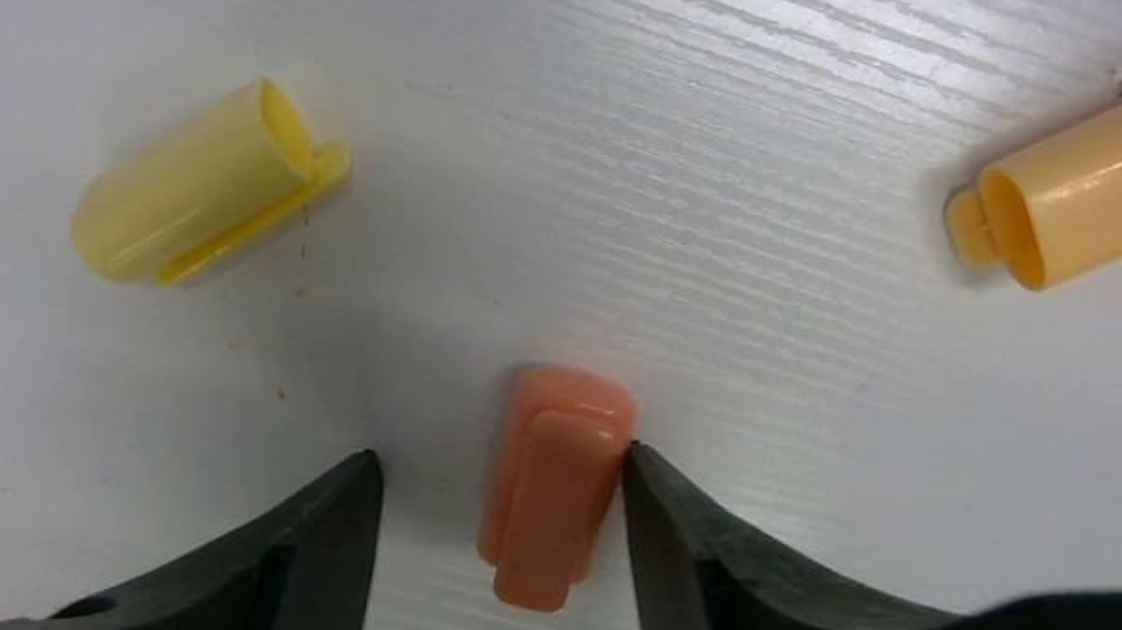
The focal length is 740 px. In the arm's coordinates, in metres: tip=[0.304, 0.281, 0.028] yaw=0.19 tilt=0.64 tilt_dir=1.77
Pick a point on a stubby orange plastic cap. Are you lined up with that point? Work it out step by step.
Stubby orange plastic cap: pixel (552, 500)
Going straight down, the gripper lands at: (501, 465)
Error right in the image ~ 0.009 m
Error up in the image ~ -0.004 m
Image right, in the arm's axes = (cos(yaw), sin(yaw)) = (cos(0.19), sin(0.19)) = (0.982, 0.189)
Image up, in the arm's axes = (-sin(yaw), cos(yaw)) = (-0.189, 0.982)
Move = error right * image right + error up * image up = 0.009 * (0.982, 0.189) + (-0.004) * (-0.189, 0.982) = (0.010, -0.002) m
Goal = tip + move = (0.304, 0.281) + (0.010, -0.002) = (0.314, 0.279) m
Length of the move = sqrt(0.010**2 + (-0.002)**2) = 0.010 m
Lined up (within 0.02 m)? 0.010 < 0.02, so yes
